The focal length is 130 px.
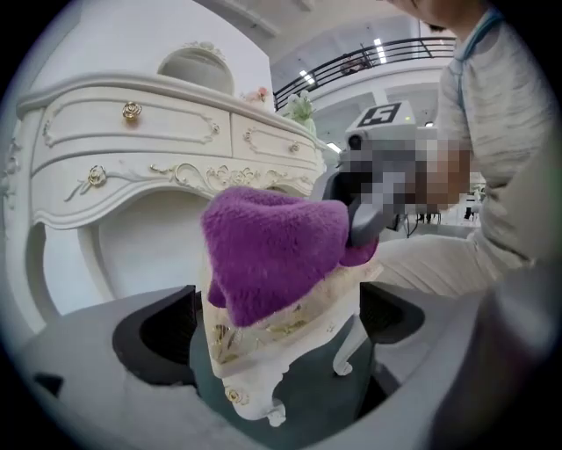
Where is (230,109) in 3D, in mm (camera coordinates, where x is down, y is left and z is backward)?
(-266, 115, -244)

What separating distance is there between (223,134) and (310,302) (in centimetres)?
34.0

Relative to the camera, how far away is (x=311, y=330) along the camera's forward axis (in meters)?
0.105

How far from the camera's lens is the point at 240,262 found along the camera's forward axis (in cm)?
6.5

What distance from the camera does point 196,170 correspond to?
0.211 meters

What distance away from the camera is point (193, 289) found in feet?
0.230

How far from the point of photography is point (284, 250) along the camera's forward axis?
0.068 metres

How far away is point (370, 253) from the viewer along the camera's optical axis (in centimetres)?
11.3

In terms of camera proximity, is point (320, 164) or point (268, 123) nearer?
point (268, 123)

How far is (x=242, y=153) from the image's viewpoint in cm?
28.9

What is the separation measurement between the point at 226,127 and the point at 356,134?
10.63 inches

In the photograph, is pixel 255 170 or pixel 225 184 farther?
pixel 255 170

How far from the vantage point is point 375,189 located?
0.109 m

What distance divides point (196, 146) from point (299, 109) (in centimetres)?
58.3

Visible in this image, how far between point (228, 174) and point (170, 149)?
0.121 metres

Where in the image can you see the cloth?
(273, 246)

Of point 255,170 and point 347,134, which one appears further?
point 255,170

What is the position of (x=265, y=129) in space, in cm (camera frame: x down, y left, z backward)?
(-26.3, 4.0, -32.8)
